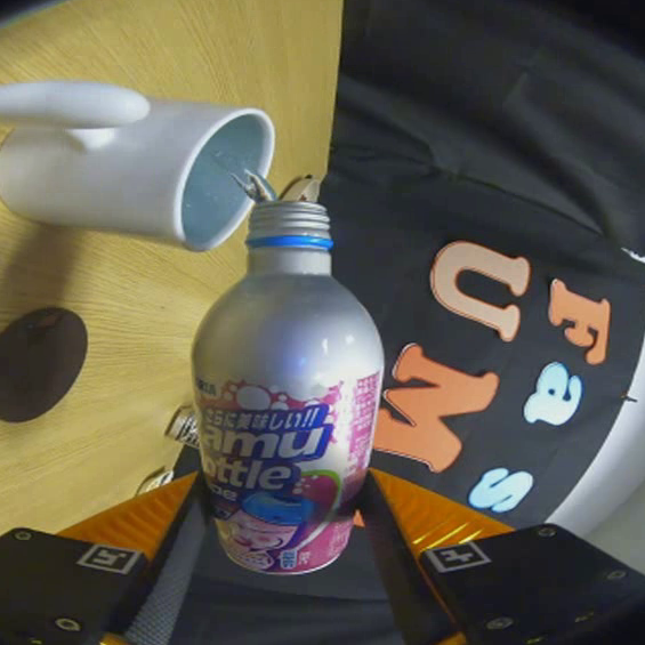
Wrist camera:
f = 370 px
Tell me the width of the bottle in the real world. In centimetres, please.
5.7 cm.
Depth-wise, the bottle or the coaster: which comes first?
The bottle.
